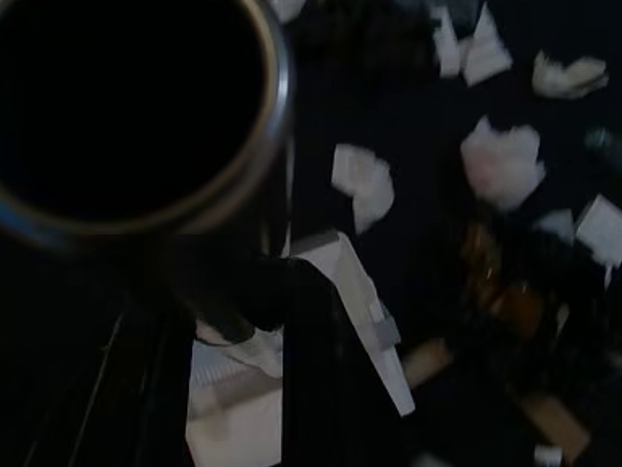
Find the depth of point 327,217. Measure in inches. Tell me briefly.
The camera is separated from point 327,217 by 26.5 inches.
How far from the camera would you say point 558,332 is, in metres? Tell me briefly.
In this image, the depth of point 558,332 is roughly 0.614 metres.
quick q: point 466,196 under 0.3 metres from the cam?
no
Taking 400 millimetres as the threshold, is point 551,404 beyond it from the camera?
yes
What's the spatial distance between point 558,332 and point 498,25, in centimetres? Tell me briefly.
A straight line from point 558,332 to point 498,25 would be 35.9 centimetres long.
